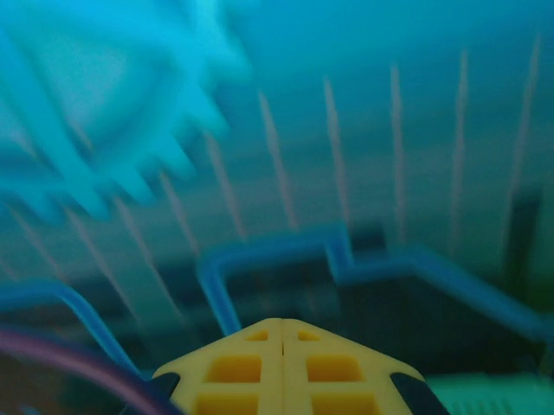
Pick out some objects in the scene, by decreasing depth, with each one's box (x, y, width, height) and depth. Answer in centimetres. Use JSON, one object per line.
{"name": "teal plastic part", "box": [427, 375, 127, 40], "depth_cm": 30.2}
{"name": "blue wire rack", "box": [0, 227, 554, 145], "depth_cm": 26.2}
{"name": "blue plastic gear", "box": [0, 0, 252, 220], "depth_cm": 18.0}

